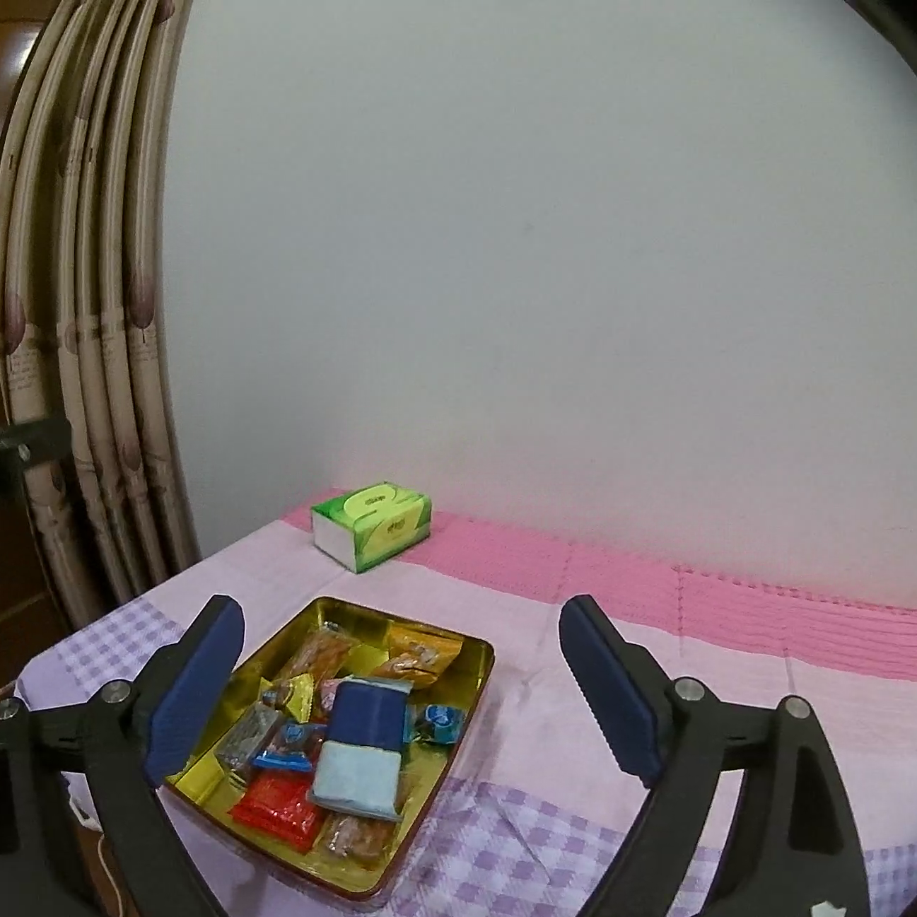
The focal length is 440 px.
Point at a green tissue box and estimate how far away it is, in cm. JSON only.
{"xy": [372, 525], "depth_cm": 52.8}
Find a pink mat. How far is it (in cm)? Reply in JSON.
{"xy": [758, 602], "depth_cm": 41.1}
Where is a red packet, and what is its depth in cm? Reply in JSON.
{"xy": [281, 810], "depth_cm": 22.6}
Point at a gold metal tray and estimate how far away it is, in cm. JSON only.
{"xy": [461, 697], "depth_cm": 34.5}
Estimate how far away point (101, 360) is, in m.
0.815
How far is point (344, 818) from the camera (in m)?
0.218
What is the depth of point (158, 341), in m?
0.933
